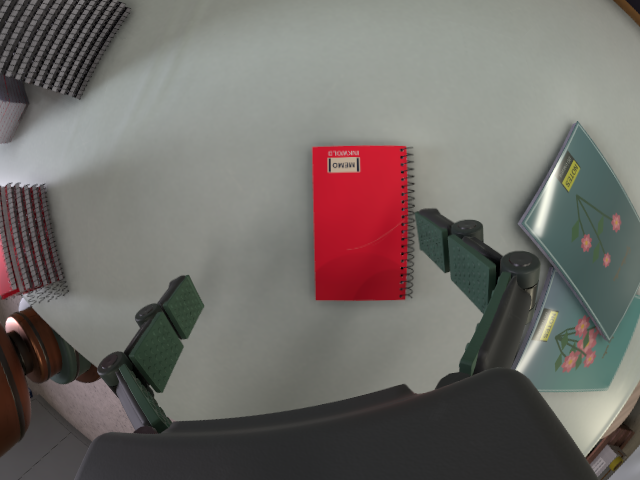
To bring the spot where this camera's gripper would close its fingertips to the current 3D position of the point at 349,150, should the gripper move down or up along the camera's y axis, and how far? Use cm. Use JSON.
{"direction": "up", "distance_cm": 8.4}

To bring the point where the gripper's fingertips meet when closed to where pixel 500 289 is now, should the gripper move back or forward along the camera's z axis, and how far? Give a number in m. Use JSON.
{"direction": "back", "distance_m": 0.088}

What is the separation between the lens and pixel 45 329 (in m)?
0.516

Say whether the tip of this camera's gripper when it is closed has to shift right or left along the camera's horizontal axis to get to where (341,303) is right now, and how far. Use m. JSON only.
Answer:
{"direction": "right", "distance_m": 0.029}

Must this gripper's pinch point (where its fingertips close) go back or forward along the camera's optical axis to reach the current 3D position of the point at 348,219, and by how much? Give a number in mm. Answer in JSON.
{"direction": "forward", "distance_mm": 65}

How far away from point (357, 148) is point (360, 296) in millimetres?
121

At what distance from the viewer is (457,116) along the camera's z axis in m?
0.224

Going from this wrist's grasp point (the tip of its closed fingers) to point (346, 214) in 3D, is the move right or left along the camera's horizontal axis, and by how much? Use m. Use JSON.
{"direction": "right", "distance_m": 0.031}

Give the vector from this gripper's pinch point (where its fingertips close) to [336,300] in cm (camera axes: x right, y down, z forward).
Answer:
(2.4, 3.8, 7.5)

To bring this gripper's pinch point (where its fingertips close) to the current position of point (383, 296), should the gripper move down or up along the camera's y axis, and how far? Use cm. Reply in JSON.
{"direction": "down", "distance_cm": 3.4}

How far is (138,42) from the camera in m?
0.234

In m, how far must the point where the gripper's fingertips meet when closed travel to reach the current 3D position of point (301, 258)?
0.080

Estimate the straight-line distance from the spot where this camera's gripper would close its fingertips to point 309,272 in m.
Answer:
0.083

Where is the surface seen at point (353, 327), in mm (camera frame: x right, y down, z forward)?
(30, 78, 254)

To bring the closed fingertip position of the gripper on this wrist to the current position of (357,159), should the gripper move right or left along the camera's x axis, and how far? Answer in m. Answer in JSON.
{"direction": "right", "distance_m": 0.040}

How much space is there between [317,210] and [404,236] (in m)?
0.073

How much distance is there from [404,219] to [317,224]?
0.231 feet

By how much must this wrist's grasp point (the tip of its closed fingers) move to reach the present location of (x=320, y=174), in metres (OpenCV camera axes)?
(0.010, -0.065, 0.063)

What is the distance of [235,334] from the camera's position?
26.4 centimetres

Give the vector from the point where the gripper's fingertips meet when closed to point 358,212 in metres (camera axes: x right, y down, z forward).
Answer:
(0.041, -0.035, 0.064)
